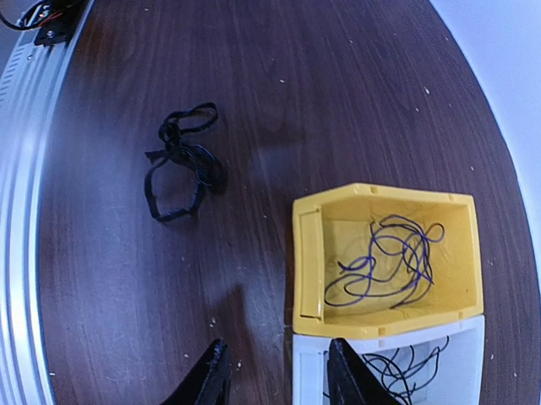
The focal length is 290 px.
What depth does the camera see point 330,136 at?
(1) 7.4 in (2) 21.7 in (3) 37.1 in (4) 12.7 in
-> 4
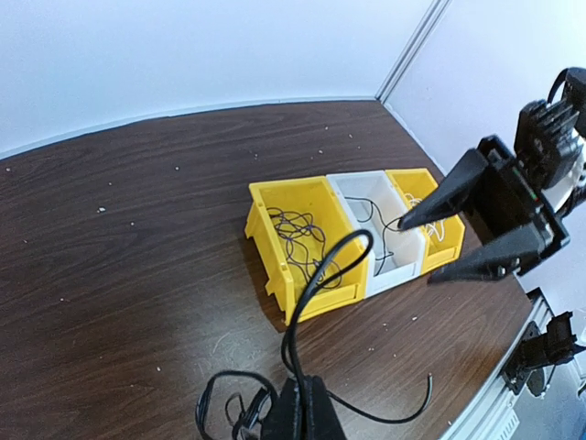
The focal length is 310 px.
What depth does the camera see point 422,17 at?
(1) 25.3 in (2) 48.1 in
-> 1
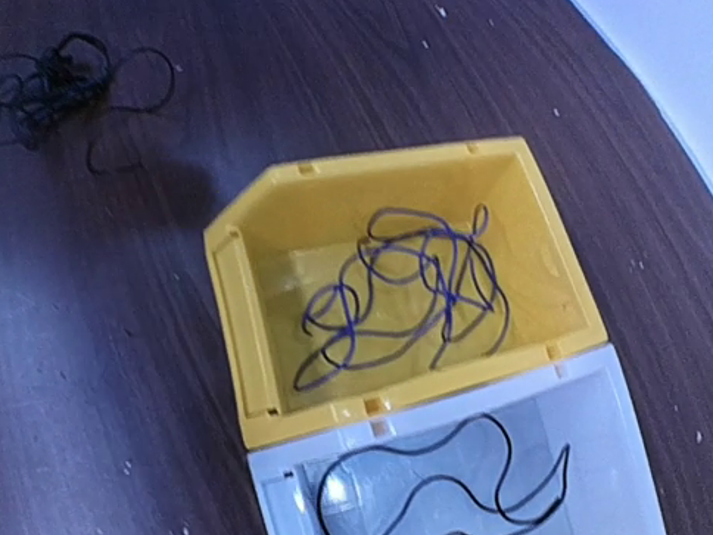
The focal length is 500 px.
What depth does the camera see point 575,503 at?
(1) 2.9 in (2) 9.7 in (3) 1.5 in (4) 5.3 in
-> 2
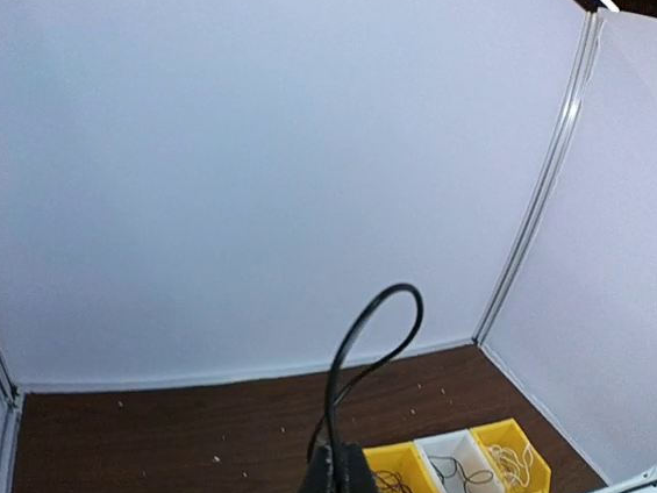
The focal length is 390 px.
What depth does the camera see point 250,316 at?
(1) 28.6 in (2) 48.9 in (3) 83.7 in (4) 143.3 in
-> 1
